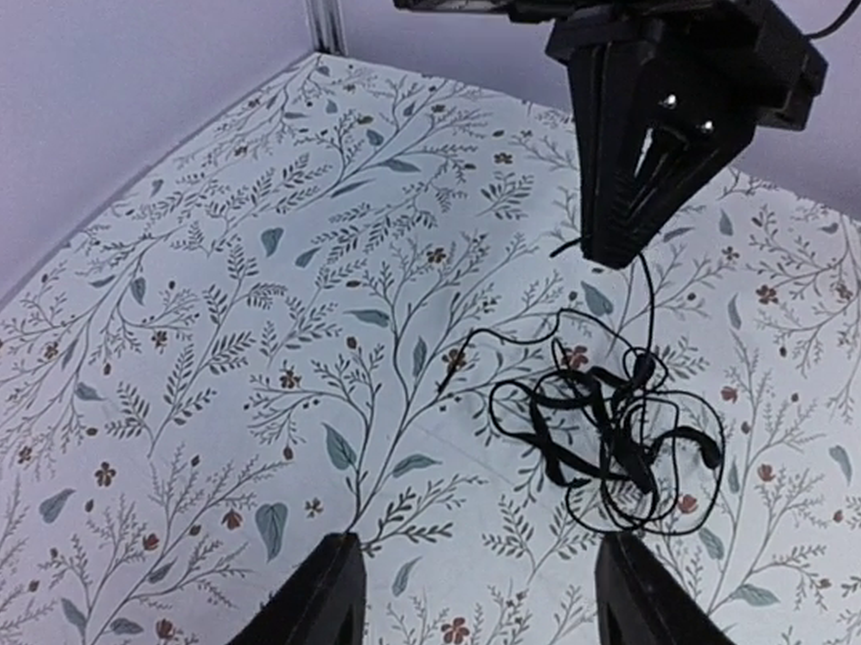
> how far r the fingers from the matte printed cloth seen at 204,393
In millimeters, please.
290 millimeters
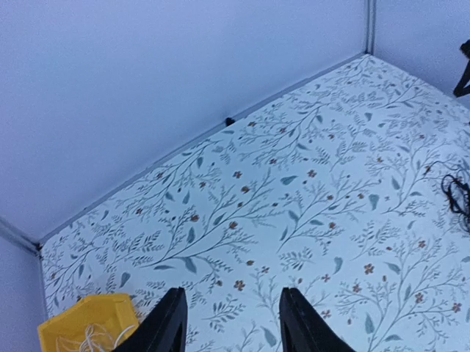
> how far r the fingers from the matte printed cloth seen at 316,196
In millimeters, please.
353 millimeters
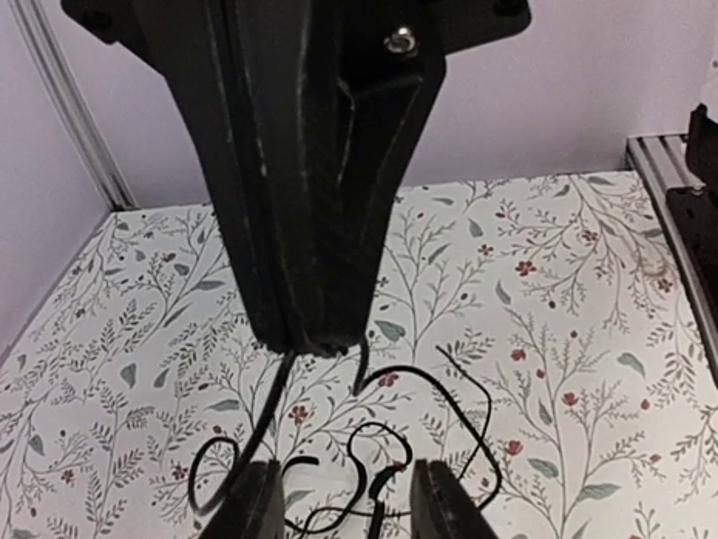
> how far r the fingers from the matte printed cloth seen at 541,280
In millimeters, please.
389 millimeters
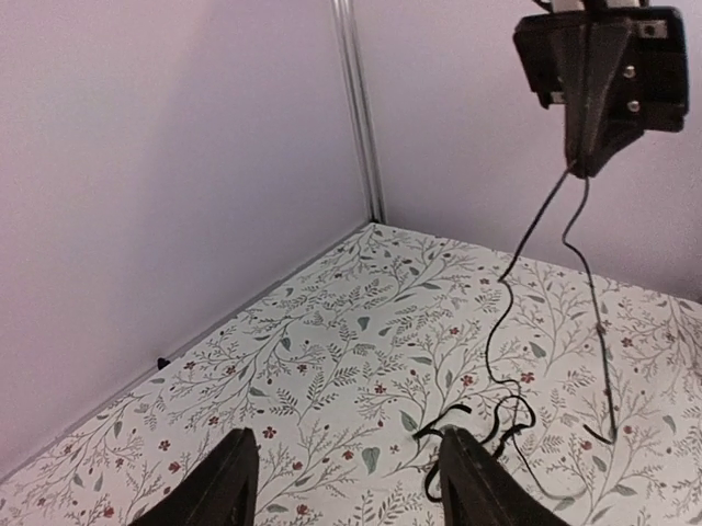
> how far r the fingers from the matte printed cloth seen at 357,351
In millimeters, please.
412 millimeters
